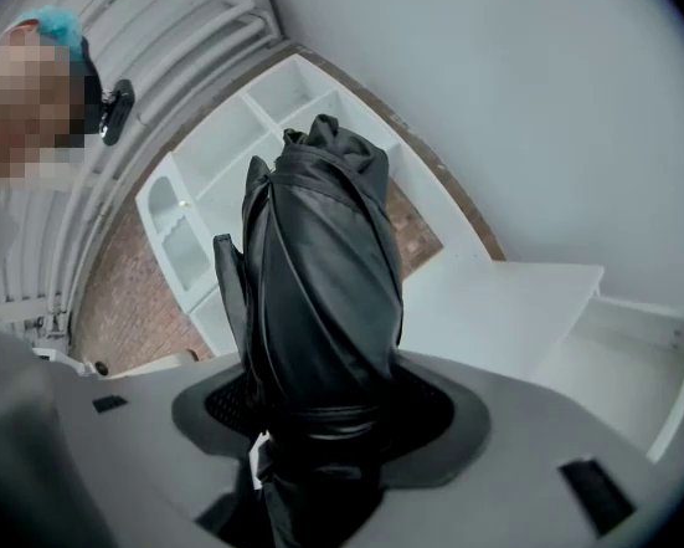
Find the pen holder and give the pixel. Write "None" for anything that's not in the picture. None
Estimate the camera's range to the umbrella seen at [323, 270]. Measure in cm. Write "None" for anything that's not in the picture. 7.8cm
